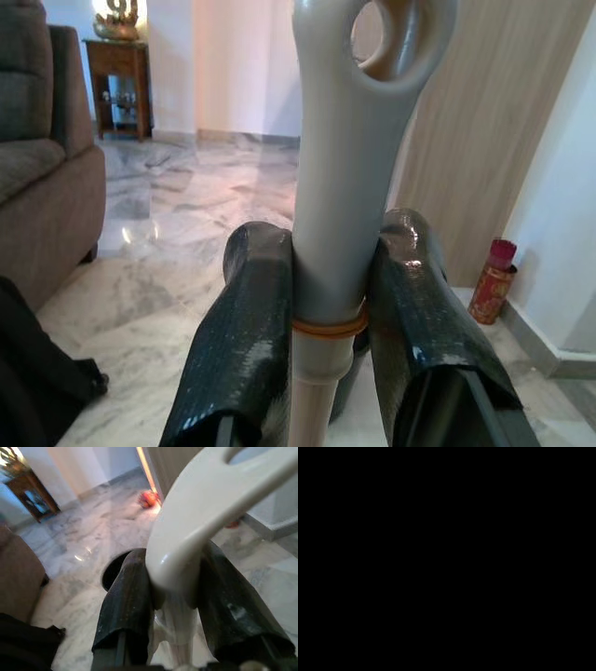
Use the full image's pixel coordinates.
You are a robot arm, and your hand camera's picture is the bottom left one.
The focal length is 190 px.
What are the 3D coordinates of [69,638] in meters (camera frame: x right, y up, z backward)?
(-0.448, -0.465, -1.064)

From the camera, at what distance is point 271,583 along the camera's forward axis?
2.900 feet

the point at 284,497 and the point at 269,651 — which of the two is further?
the point at 284,497

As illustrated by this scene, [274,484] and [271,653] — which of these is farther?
[274,484]

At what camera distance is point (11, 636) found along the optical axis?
90.3 cm

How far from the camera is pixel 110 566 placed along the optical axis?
3.161ft

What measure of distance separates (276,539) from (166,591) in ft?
3.900

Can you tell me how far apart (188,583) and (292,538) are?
1213 millimetres

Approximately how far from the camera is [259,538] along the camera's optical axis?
1087 mm

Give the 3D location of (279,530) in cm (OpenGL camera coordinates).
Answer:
(69.1, 13.7, -99.0)

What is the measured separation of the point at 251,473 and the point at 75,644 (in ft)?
3.792

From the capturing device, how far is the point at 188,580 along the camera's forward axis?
6.5cm

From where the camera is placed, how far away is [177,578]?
6.4 centimetres

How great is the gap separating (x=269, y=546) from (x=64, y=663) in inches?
49.20

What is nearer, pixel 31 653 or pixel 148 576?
pixel 148 576

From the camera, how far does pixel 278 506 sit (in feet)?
3.000

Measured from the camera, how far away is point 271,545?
1020 mm
